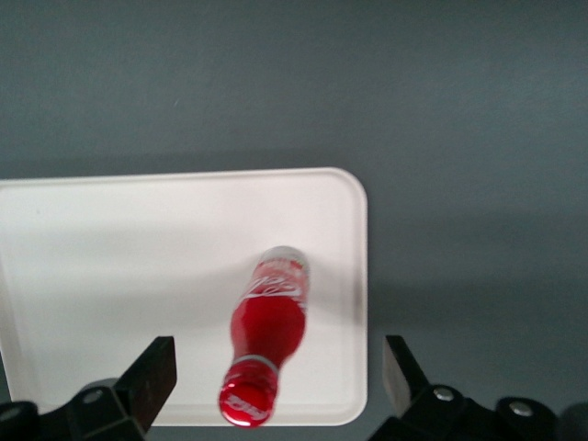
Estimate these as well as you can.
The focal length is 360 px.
<question>How far is the coke bottle at (265, 349) located from the spot at pixel (279, 301)? In mm, please. Tell me briefly.</question>
<answer>That's roughly 46 mm.</answer>
<question>Estimate how far from the lens the coke bottle at (265, 349) is. In mm, please. Tell me briefly.</question>
<answer>Maybe 174 mm.</answer>
<question>Measure the spot at pixel (229, 179) to the spot at pixel (33, 226), straight line. In mm, please. Tell me briefly.</question>
<answer>That's roughly 192 mm.</answer>
<question>How far back from the lens is the spot at pixel (572, 382)? In mm, please. Tell me briefly.</question>
<answer>That's 345 mm.</answer>
<question>At what distance from the camera does the spot at pixel (178, 311) appear? In mm, please. Tell me briefly.</question>
<answer>Estimated at 342 mm.</answer>
<question>At what distance from the camera does the spot at pixel (279, 301) appear? In mm, please. Tell me briefly.</question>
<answer>Roughly 218 mm from the viewpoint.</answer>
<question>How far would I have to move to get from the spot at pixel (323, 195) to the spot at pixel (572, 382) in a straight line? In mm, please. Tell me briefly.</question>
<answer>Close to 308 mm.</answer>
